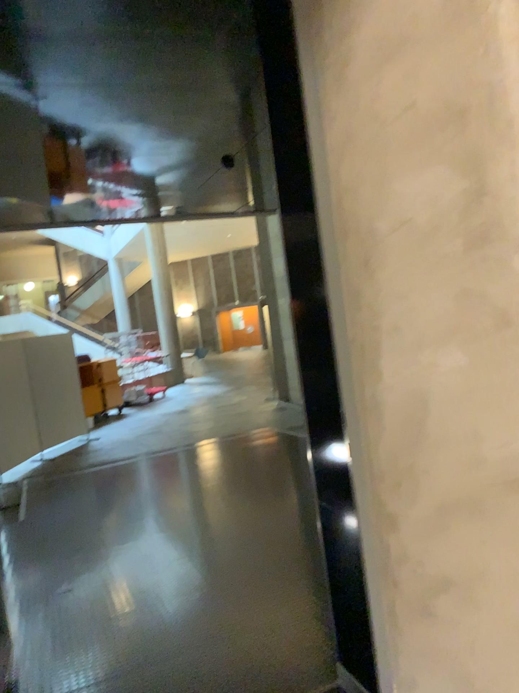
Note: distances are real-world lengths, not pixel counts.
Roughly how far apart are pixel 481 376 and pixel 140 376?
3.80ft

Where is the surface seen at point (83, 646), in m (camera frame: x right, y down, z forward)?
(-0.87, 1.49, 2.85)

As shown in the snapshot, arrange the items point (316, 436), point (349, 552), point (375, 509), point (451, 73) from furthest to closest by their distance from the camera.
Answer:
point (316, 436) → point (349, 552) → point (375, 509) → point (451, 73)

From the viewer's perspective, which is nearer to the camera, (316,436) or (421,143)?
(421,143)

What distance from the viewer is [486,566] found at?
5.00 feet

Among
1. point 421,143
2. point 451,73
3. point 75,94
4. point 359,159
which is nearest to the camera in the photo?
point 451,73

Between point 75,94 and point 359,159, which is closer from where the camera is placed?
point 359,159

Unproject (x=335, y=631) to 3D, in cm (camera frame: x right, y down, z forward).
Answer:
(30, 114, 229)

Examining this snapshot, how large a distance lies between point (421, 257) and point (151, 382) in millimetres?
1039

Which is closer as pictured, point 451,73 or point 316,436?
point 451,73

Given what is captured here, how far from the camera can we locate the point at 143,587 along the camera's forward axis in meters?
3.23

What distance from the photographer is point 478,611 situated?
5.15 feet

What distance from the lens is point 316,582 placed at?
306 cm

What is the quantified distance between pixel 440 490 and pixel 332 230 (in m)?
0.83

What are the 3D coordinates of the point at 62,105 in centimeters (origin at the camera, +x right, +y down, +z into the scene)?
(-91, -109, 264)

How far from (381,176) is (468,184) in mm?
280

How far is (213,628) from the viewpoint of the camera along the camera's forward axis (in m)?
2.78

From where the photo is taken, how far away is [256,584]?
3.10 m

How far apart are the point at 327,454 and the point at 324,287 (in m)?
0.58

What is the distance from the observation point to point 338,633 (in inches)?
87.5

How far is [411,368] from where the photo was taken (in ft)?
5.37

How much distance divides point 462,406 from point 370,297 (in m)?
0.42

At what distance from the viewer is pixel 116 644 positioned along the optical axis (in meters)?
2.81
